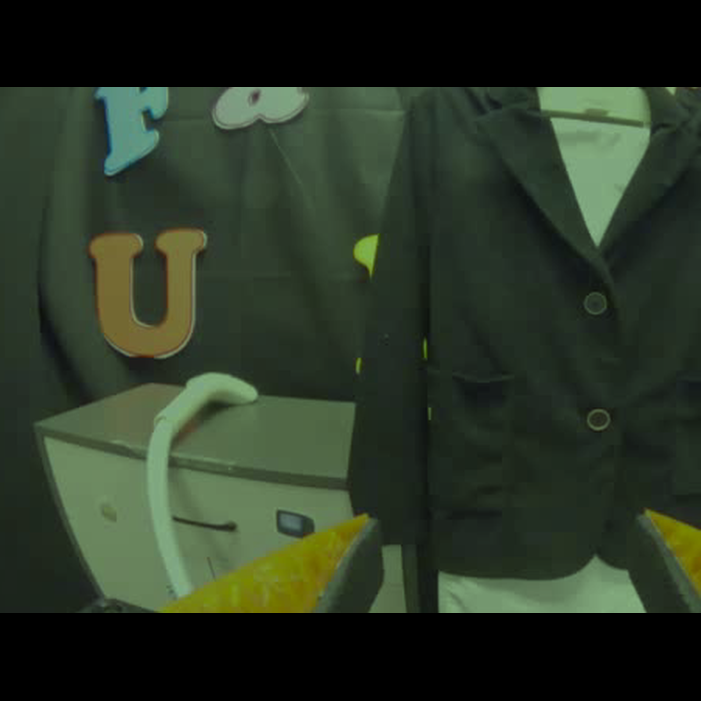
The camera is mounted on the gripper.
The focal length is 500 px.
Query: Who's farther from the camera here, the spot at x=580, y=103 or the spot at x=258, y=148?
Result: spot at x=258, y=148
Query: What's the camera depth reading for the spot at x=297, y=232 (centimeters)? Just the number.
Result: 95.2
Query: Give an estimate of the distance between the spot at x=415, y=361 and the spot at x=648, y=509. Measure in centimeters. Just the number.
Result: 30.2
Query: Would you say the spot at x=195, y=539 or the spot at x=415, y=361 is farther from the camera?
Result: spot at x=195, y=539
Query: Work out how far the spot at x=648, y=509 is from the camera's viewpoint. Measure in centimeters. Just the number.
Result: 42.9
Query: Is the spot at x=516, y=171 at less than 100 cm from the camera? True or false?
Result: true
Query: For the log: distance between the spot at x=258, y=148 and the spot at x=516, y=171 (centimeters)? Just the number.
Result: 68.2
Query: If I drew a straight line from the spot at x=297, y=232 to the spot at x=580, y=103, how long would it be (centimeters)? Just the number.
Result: 60.8
